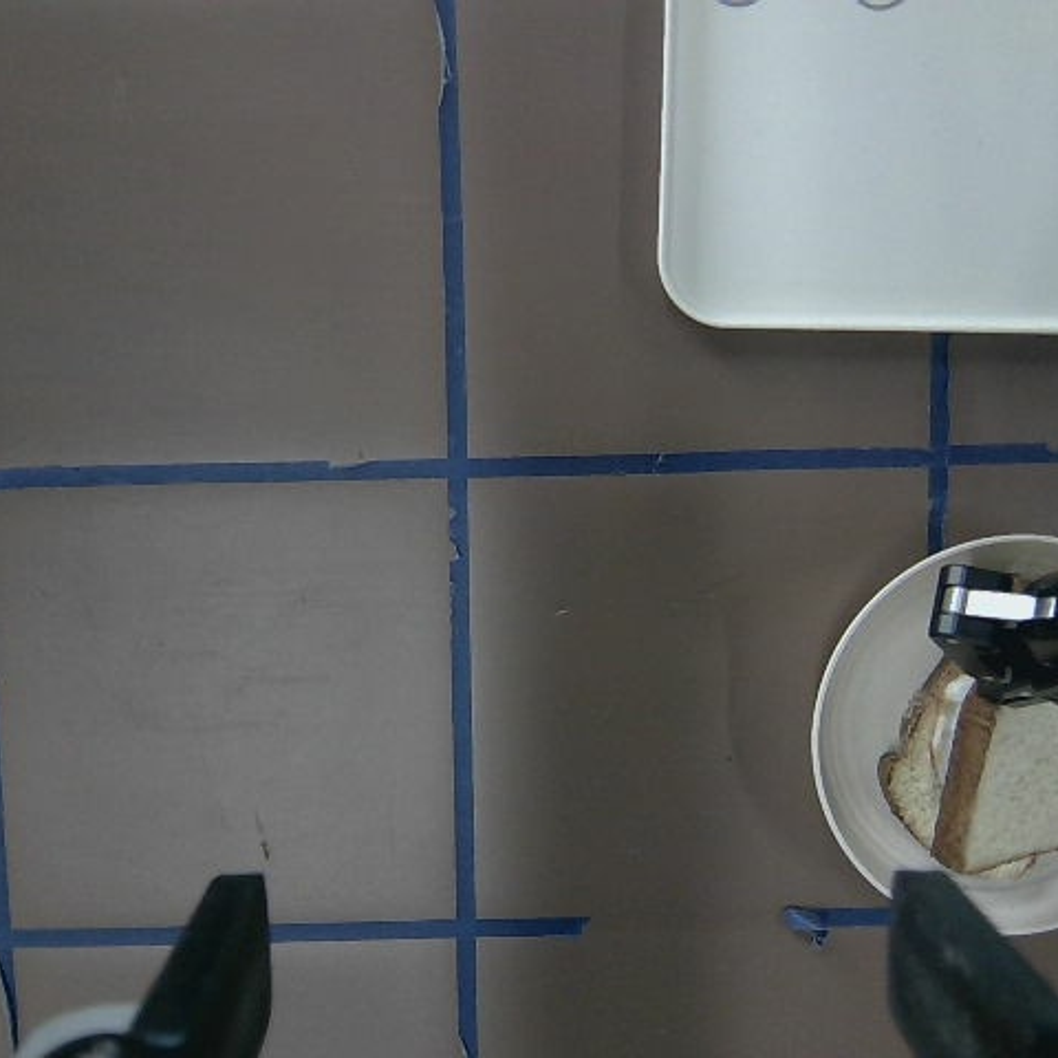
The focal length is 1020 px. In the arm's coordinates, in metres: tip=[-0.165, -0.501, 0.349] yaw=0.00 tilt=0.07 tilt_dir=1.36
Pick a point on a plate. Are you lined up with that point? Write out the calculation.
Plate: pixel (860, 730)
Spot straight below the gripper: (511, 616)
Gap right in the image ≈ 0.175 m
Gap up in the image ≈ -0.062 m
Image right, in the arm's axes = (cos(yaw), sin(yaw)) = (cos(0.00), sin(0.00)) = (1.000, 0.000)
Image up, in the arm's axes = (-sin(yaw), cos(yaw)) = (0.000, 1.000)
Move = gap right × image right + gap up × image up = 0.175 × (1.000, 0.000) + (-0.062) × (0.000, 1.000) = (0.175, -0.062) m
New position = tip + move = (-0.165, -0.501) + (0.175, -0.062) = (0.010, -0.563) m
Length of the move = √(0.175² + (-0.062)²) = 0.186 m
Lined up (within 0.02 m)? 0.186 ≥ 0.02, so no
